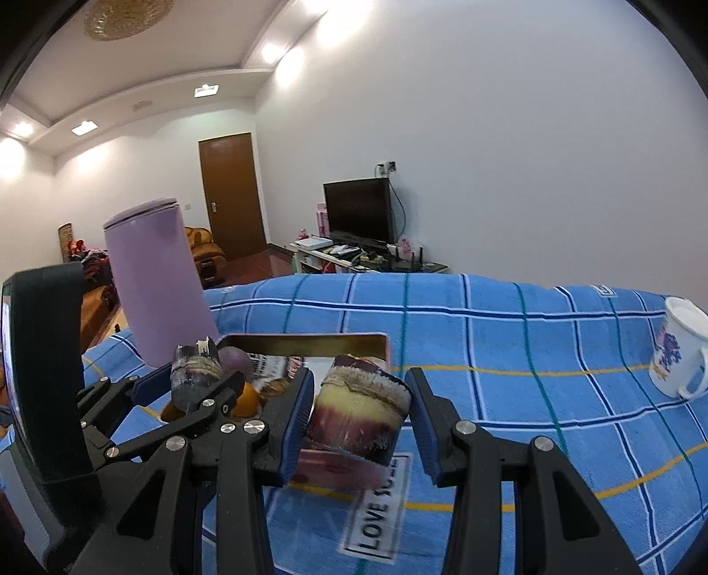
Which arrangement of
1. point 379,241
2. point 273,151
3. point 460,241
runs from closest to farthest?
1. point 460,241
2. point 379,241
3. point 273,151

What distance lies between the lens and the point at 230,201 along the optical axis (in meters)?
3.694

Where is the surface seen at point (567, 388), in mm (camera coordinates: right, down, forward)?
(224, 89, 216)

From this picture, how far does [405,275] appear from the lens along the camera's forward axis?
1.211 feet

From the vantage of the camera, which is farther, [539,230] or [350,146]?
[350,146]

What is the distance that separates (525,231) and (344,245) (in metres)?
1.371

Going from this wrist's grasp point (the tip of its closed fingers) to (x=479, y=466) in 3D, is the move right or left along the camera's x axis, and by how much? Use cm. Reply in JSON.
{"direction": "right", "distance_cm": 3.0}

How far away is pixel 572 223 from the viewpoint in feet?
2.835

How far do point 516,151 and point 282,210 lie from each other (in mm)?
3079

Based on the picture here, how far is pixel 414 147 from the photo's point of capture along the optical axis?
1.434 meters

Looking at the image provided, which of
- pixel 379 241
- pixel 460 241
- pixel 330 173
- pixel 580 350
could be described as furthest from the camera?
pixel 330 173

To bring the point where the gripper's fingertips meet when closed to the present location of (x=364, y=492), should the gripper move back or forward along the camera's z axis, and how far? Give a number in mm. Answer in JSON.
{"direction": "forward", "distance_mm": 35}

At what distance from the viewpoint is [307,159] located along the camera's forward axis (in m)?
2.504

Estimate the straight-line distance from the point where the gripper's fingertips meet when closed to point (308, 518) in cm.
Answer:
11.8

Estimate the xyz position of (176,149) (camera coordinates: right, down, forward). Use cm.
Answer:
(-273.2, -233.9, 291.0)

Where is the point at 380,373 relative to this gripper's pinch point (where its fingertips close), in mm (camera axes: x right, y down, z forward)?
(7, -13, -38)

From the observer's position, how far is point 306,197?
108.63 inches

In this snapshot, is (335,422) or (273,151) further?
(273,151)

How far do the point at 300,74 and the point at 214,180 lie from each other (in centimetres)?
217.5

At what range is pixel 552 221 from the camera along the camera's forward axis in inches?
37.23

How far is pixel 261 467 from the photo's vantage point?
0.198ft

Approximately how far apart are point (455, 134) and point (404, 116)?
40.7 cm

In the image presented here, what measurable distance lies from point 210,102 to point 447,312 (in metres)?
4.788

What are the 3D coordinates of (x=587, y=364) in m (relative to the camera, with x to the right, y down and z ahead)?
(0.279, 0.072, 0.236)

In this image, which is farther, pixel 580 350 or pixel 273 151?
pixel 273 151

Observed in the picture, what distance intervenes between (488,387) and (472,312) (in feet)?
0.336

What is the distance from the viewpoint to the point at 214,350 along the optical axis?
0.570 feet
